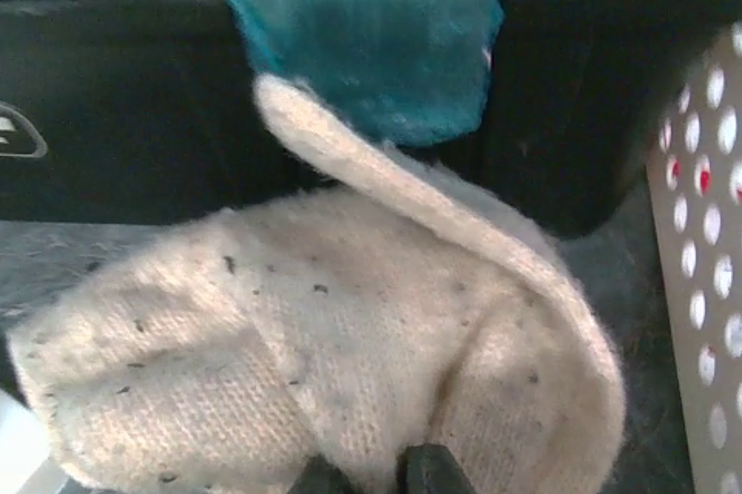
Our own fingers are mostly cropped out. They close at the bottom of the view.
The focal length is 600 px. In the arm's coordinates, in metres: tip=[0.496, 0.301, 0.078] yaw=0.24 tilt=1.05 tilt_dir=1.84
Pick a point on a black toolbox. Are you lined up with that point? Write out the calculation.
Black toolbox: pixel (59, 73)
Spot straight below the gripper: (363, 482)
Offset right in the picture ≈ -0.063 m
Offset up in the picture ≈ 0.081 m
Picture right, in the arm's axes = (cos(yaw), sin(yaw)) = (cos(0.24), sin(0.24)) = (0.971, 0.238)
Picture up, in the arm's axes = (-sin(yaw), cos(yaw)) = (-0.238, 0.971)
Move = offset right * picture right + offset up * picture up = -0.063 * (0.971, 0.238) + 0.081 * (-0.238, 0.971) = (-0.080, 0.064) m
Target = tip + move = (0.496, 0.301) + (-0.080, 0.064) = (0.416, 0.365) m
Length of the move = sqrt((-0.080)^2 + 0.064^2) = 0.102 m
Lined up (within 0.02 m)? 0.102 >= 0.02, so no
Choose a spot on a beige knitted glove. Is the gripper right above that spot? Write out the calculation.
Beige knitted glove: pixel (381, 315)
Spot straight below the gripper: (363, 482)
Offset right in the picture ≈ 0.004 m
Offset up in the picture ≈ 0.028 m
Picture right, in the arm's axes = (cos(yaw), sin(yaw)) = (cos(0.24), sin(0.24)) = (0.971, 0.238)
Picture up, in the arm's axes = (-sin(yaw), cos(yaw)) = (-0.238, 0.971)
Move = offset right * picture right + offset up * picture up = 0.004 * (0.971, 0.238) + 0.028 * (-0.238, 0.971) = (-0.003, 0.028) m
Target = tip + move = (0.496, 0.301) + (-0.003, 0.028) = (0.493, 0.329) m
Length of the move = sqrt((-0.003)^2 + 0.028^2) = 0.028 m
Lined up (within 0.02 m)? 0.028 >= 0.02, so no
